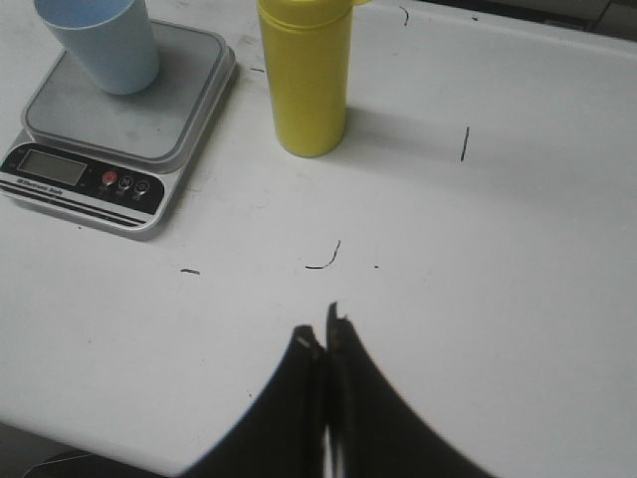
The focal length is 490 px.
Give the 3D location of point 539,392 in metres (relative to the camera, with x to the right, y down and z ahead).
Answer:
(0.157, 0.116, 0.347)

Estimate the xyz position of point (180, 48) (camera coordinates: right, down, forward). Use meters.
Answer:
(-0.120, -0.159, 0.438)

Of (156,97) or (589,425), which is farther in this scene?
(156,97)

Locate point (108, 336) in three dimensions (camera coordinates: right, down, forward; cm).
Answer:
(-15.4, 8.1, 36.8)

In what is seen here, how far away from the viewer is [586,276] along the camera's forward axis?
15.17 inches

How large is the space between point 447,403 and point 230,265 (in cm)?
19.1

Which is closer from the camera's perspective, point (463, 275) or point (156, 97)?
point (463, 275)

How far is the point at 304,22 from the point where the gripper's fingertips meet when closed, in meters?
0.239

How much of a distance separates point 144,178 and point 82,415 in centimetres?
18.1

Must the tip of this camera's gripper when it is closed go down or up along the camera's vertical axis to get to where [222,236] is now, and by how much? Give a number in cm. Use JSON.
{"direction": "up", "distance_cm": 2.5}

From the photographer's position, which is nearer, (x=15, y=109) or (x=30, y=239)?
(x=30, y=239)

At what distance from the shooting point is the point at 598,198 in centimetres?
41.6

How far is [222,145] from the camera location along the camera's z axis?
1.440ft

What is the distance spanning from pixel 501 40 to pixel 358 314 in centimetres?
31.9

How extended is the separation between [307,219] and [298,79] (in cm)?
11.8

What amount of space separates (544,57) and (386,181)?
0.704 feet

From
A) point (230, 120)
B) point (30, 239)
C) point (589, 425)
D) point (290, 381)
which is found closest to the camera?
point (290, 381)

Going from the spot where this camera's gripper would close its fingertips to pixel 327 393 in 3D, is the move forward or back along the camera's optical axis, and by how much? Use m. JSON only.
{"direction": "back", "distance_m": 0.022}

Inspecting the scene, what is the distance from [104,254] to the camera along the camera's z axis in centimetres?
39.6

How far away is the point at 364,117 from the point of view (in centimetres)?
45.5

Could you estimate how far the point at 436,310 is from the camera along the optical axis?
374mm

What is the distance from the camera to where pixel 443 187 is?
42.2 centimetres

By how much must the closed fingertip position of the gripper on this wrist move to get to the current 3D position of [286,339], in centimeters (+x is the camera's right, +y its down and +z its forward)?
(-2.5, 5.1, 25.0)

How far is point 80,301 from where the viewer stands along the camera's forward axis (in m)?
0.379

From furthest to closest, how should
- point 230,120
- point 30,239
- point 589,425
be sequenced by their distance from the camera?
point 230,120 > point 30,239 > point 589,425

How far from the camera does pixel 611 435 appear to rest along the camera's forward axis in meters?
0.335
